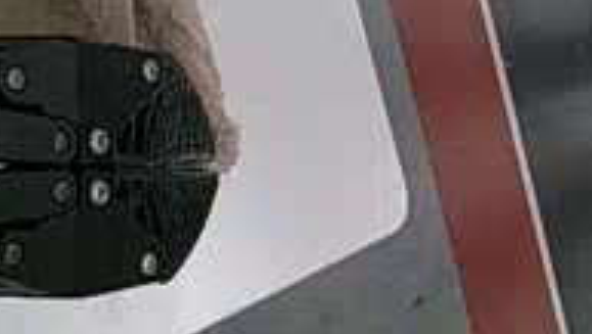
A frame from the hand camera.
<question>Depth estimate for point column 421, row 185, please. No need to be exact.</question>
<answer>8 feet.</answer>
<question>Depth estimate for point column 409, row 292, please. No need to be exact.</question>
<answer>7 feet.</answer>
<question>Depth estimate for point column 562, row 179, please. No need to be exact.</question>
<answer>11 feet.</answer>
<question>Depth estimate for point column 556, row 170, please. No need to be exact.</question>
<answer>11 feet.</answer>
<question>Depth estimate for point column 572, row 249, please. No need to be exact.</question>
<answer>11 feet.</answer>
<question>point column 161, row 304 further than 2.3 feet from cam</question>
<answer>Nope.</answer>
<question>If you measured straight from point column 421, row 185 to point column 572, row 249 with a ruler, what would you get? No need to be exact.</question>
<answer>5 feet.</answer>
